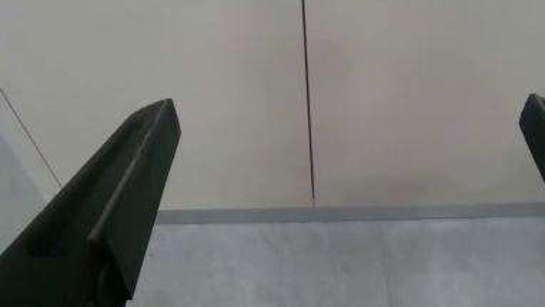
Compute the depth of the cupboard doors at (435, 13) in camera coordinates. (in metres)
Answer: 0.517
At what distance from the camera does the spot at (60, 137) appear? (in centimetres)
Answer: 72.2
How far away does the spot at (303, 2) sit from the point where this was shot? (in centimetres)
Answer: 52.3
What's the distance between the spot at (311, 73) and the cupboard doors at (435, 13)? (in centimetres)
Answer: 17.1
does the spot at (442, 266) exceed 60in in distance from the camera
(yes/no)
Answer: no
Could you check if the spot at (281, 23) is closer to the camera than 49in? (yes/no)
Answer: yes
